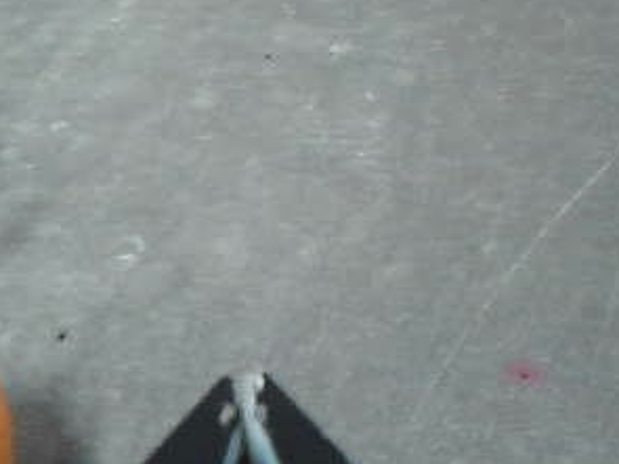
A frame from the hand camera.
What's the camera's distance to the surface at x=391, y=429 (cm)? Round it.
29 centimeters.
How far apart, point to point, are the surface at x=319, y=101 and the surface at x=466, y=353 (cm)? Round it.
19 centimeters.
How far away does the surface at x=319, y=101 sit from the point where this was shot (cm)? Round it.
47 centimeters.
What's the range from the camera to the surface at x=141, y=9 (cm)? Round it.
59 centimeters.
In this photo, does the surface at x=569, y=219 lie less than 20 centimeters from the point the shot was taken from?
No.
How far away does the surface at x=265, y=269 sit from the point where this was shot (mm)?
358 millimeters.
